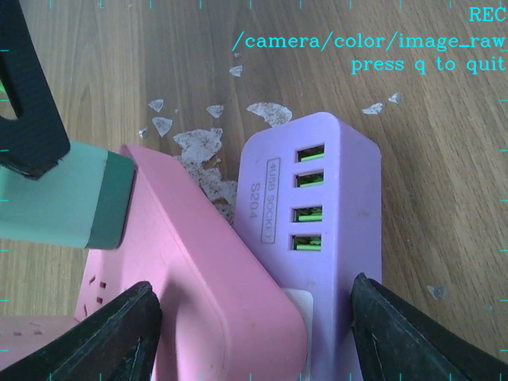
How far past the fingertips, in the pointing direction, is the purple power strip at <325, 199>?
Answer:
~17 mm
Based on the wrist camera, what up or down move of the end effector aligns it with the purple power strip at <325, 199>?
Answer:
26 mm up
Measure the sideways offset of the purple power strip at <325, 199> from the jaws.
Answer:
22 mm right
